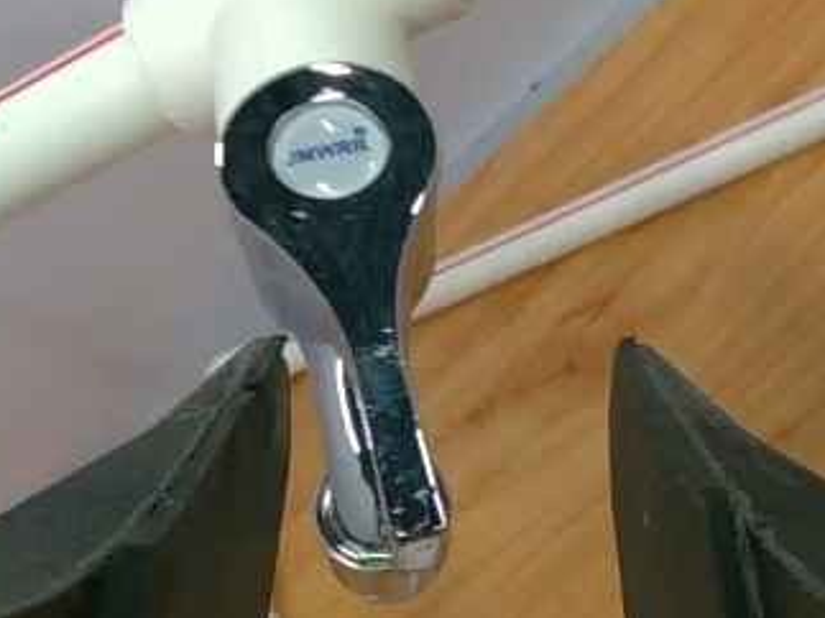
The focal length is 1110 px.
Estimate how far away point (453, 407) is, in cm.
61.9
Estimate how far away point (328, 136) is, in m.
0.164
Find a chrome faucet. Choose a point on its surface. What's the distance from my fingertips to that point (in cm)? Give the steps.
Where the fingertips would meet: pixel (449, 365), depth ≈ 14.9 cm
Chrome faucet: pixel (330, 141), depth ≈ 16.4 cm
Ahead = object depth − fingertip depth = 16.4 − 14.9 = 1.5 cm
Right of the fingertips ≈ -1.8 cm
Down from the fingertips ≈ -3.1 cm
Total distance = √(ahead² + right² + down²) = √(1.5² + (-1.8)² + (-3.1)²) = 3.9 cm
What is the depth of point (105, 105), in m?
0.219
